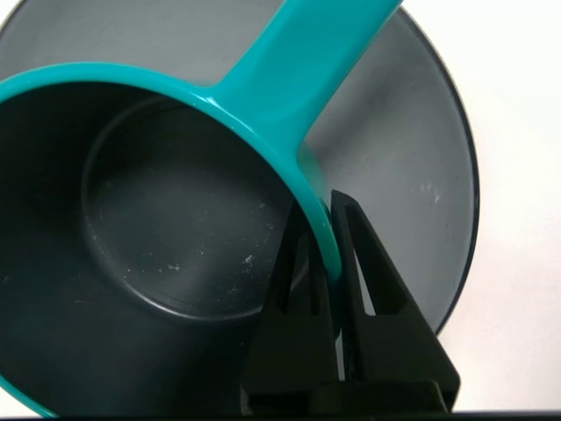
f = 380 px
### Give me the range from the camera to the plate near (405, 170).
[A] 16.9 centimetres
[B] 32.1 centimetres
[A] 16.9 centimetres

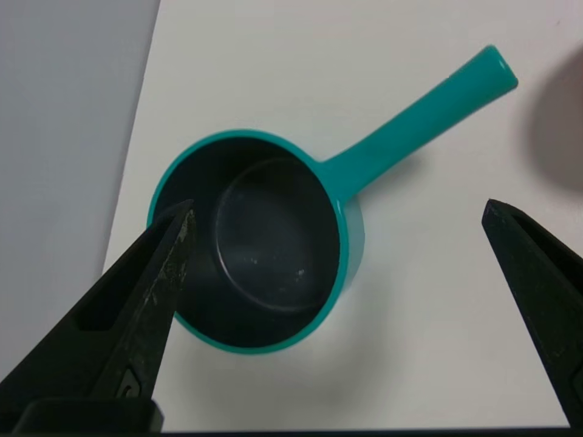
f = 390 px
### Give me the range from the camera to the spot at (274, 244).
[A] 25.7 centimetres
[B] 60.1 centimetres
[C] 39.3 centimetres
[A] 25.7 centimetres

